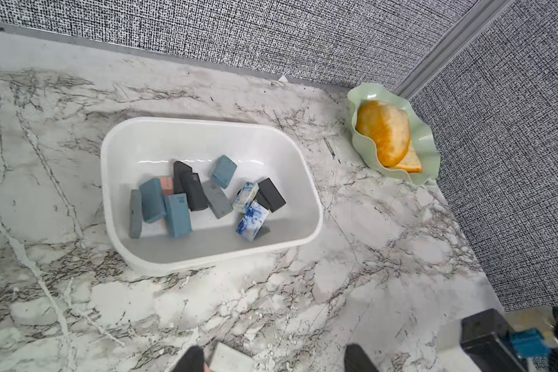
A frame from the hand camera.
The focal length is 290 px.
Measured only along the gripper's pointing direction, how far away from the fingertips is the black eraser @ <267, 191>?
~303 mm

Is the white storage box @ <142, 148> positioned less than 600 mm from the arm's fingertips? True or false?
true

For the black eraser @ <267, 191>, what's the left/right correction for the gripper?
left 2 mm

Looking at this frame, how far are the fingertips from the teal eraser @ <179, 225>?
~247 mm

Along the approach vector, what's the offset from the TCP to the blue eraser @ <153, 207>?
~215 mm

How far sideways must you move the gripper to be aligned with the blue eraser @ <153, 207>?
left 127 mm

